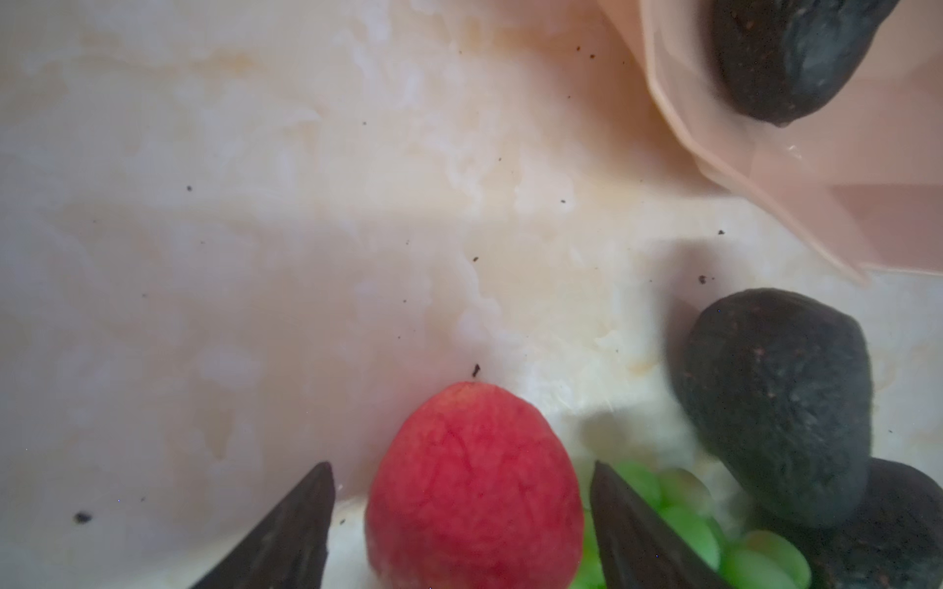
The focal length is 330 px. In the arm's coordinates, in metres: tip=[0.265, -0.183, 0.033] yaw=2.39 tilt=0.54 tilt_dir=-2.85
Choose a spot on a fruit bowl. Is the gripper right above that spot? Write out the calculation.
Fruit bowl: pixel (843, 173)
Going straight down, the gripper lands at: (457, 485)
Offset right in the image: about 0.164 m
Offset up in the image: about 0.096 m
Image right, in the arm's axes = (cos(yaw), sin(yaw)) = (cos(2.39), sin(2.39)) = (-0.731, 0.683)
Image up, in the arm's axes = (-sin(yaw), cos(yaw)) = (-0.683, -0.731)
Move = offset right * image right + offset up * image up = 0.164 * (-0.731, 0.683) + 0.096 * (-0.683, -0.731) = (-0.185, 0.042) m
New position = tip + move = (0.265, -0.183) + (-0.185, 0.042) = (0.080, -0.141) m
Distance to move = sqrt((-0.185)^2 + 0.042^2) = 0.190 m
Lined up (within 0.02 m)? 0.190 >= 0.02, so no
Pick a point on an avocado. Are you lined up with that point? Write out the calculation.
Avocado: pixel (774, 379)
Going straight down, the gripper lands at: (457, 485)
Offset right in the image: about 0.103 m
Offset up in the image: about 0.024 m
Image right, in the arm's axes = (cos(yaw), sin(yaw)) = (cos(2.39), sin(2.39)) = (-0.731, 0.683)
Image up, in the arm's axes = (-sin(yaw), cos(yaw)) = (-0.683, -0.731)
Move = offset right * image right + offset up * image up = 0.103 * (-0.731, 0.683) + 0.024 * (-0.683, -0.731) = (-0.092, 0.053) m
New position = tip + move = (0.265, -0.183) + (-0.092, 0.053) = (0.173, -0.130) m
Distance to move = sqrt((-0.092)^2 + 0.053^2) = 0.106 m
Lined up (within 0.02 m)? 0.106 >= 0.02, so no
